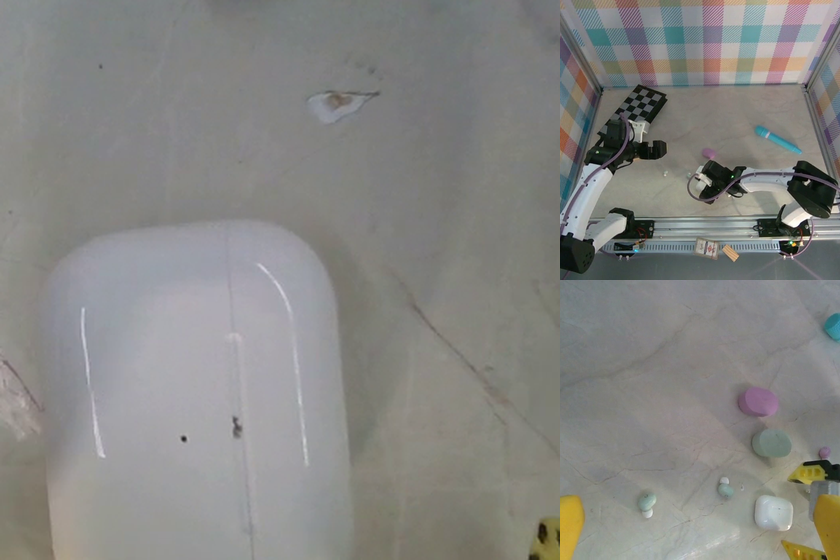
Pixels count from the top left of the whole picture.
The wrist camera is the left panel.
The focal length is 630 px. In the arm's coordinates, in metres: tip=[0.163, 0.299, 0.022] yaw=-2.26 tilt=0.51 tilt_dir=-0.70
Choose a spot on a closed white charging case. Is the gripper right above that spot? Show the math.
Closed white charging case: at (197, 426)
Spot straight below the gripper: (254, 553)
Error right in the picture ~ -0.007 m
Error up in the picture ~ 0.020 m
Picture right, in the arm's axes = (cos(yaw), sin(yaw)) = (cos(-2.26), sin(-2.26)) = (-0.636, -0.772)
Picture up, in the arm's axes = (-sin(yaw), cos(yaw)) = (0.772, -0.636)
Move = error right * picture right + error up * picture up = -0.007 * (-0.636, -0.772) + 0.020 * (0.772, -0.636) = (0.020, -0.007) m
New position = tip + move = (0.163, 0.299) + (0.020, -0.007) = (0.183, 0.292) m
Length of the move = sqrt(0.020**2 + (-0.007)**2) = 0.021 m
Lined up (within 0.02 m)? 0.021 >= 0.02, so no
